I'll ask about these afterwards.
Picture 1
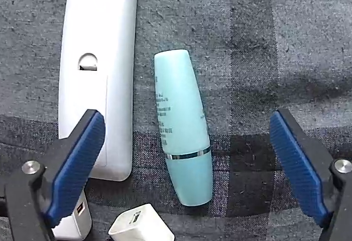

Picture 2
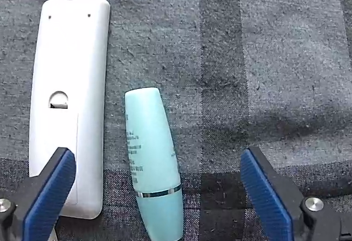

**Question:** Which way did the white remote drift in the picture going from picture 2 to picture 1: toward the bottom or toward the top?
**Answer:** Toward the top.

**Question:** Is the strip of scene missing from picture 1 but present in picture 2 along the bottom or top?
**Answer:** Top.

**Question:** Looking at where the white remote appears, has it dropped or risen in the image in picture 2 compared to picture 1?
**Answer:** Dropped.

